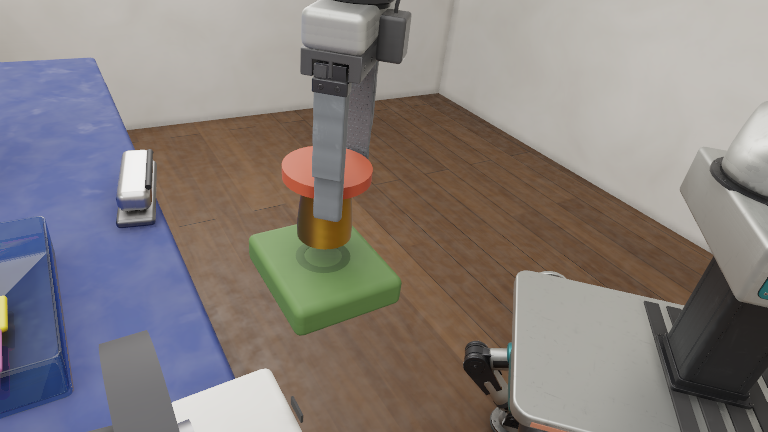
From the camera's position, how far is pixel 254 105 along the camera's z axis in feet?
9.008

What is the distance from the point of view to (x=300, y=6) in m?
2.597

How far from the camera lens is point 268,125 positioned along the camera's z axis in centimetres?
268.0

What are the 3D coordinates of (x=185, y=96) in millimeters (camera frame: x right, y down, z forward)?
(-986, -594, 2528)

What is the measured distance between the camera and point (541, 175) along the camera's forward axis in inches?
99.55

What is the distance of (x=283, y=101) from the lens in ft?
9.264

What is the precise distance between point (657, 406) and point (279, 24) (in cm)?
240.4

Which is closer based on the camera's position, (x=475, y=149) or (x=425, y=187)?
(x=425, y=187)

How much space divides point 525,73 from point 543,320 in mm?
2101

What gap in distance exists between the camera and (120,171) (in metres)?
0.672

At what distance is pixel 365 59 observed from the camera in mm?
375

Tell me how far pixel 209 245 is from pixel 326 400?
2.512 ft

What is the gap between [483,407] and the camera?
134.9 centimetres

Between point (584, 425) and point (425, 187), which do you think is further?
point (425, 187)

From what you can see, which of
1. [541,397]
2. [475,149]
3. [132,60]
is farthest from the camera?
[475,149]

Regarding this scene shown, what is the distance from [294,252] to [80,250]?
25.9 centimetres

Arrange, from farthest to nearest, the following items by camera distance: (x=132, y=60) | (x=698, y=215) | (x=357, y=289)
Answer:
(x=132, y=60) > (x=698, y=215) > (x=357, y=289)

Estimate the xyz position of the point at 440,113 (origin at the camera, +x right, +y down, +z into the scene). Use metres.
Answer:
(0.342, -0.621, 3.083)

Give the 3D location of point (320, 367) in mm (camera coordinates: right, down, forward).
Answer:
(-175, 418, 1402)

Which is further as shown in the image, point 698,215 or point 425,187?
point 425,187

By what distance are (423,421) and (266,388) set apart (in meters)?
0.968

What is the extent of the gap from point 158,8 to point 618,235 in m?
2.233

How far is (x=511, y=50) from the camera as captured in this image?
2.774 m
